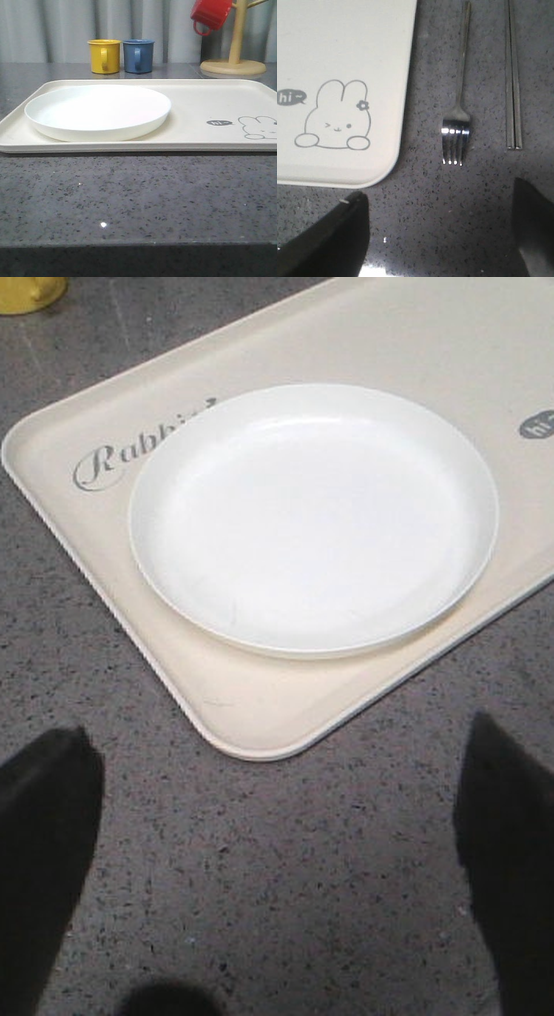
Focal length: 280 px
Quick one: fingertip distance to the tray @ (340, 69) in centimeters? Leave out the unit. 21.4
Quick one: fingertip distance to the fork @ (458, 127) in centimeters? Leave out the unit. 14.4
